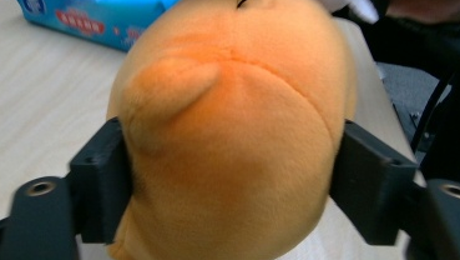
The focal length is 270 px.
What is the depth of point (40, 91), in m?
0.227
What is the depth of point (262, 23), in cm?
7.6
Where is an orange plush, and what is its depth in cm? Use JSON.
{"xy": [233, 98], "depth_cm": 6.7}
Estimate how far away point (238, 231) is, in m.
0.072
